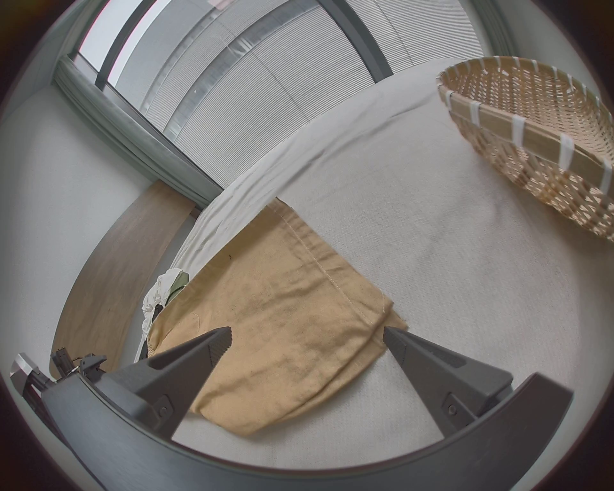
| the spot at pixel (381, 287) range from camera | 12.0 centimetres |
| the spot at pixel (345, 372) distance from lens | 9.7 centimetres |
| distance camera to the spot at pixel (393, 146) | 21.1 centimetres |
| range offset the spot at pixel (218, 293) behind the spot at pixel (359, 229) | 8.1 centimetres |
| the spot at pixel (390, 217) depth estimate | 15.0 centimetres |
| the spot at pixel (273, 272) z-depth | 19.6 centimetres |
